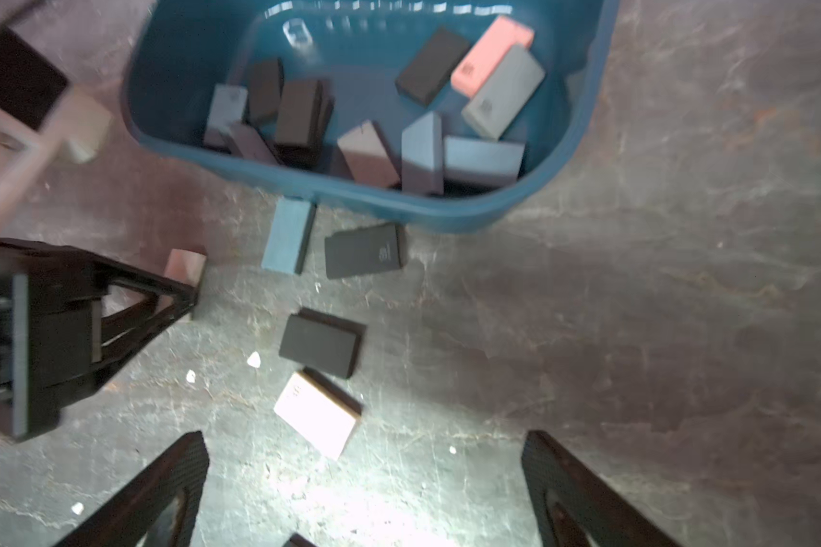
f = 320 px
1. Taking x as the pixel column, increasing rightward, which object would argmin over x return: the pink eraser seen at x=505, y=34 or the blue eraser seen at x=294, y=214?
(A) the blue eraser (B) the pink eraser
A
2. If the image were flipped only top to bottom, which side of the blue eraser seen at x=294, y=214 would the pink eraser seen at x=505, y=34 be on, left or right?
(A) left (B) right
B
